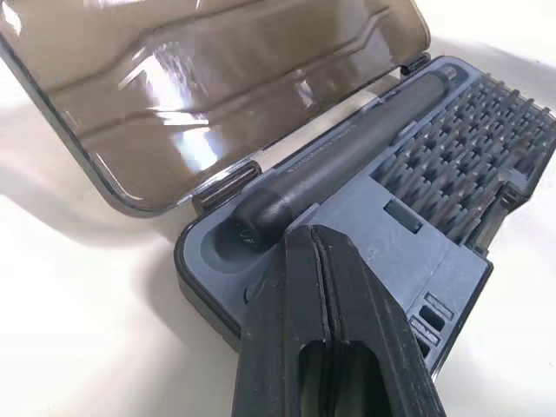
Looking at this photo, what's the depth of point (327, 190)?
11.8 centimeters

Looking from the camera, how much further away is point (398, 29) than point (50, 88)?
8.9 centimeters

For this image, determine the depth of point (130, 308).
10.1 centimeters

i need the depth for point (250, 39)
13.1 centimeters

